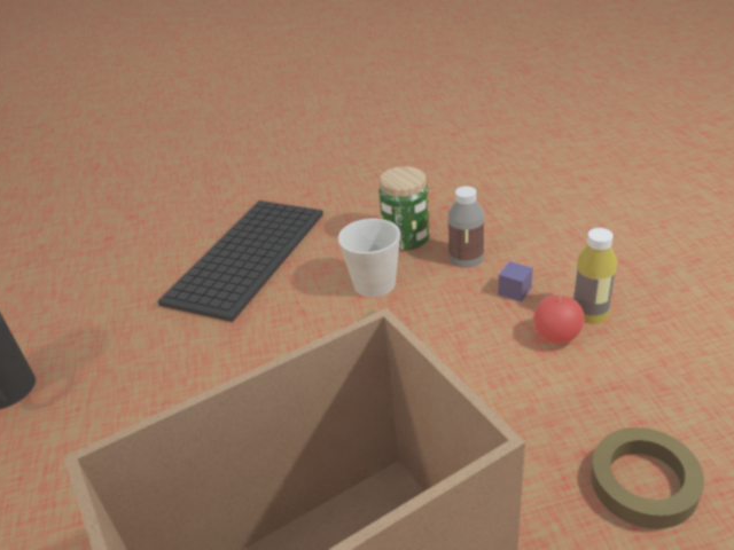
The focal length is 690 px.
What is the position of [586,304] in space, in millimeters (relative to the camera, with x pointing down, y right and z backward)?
(40, 298, -919)

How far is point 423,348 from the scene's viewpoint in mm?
611

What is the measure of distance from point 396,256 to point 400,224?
0.10 meters

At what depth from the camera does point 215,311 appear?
1015 millimetres

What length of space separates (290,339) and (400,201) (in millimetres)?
272

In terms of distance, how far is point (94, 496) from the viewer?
1.821 feet

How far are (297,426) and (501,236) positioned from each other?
0.58 metres

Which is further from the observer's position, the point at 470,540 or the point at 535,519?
the point at 535,519

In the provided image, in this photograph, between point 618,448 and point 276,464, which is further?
point 618,448

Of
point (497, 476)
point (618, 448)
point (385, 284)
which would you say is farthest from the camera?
point (385, 284)

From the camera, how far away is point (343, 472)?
739 millimetres

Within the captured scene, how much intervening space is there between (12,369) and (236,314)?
0.958 feet

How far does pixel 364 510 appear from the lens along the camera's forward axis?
28.96 inches

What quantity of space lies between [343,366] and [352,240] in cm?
40.3

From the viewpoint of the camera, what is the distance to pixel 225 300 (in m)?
1.03

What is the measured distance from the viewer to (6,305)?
1.10 metres

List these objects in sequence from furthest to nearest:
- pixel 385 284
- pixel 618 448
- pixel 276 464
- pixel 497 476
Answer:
pixel 385 284 → pixel 618 448 → pixel 276 464 → pixel 497 476

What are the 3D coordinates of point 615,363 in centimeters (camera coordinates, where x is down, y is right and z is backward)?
(11.5, 32.0, -87.2)

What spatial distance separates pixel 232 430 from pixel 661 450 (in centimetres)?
46.3

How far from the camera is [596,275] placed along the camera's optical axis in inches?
34.86

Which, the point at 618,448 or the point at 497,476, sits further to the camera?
the point at 618,448

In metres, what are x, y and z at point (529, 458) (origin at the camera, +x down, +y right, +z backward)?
(0.208, 0.183, -0.769)

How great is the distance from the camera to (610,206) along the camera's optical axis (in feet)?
3.82
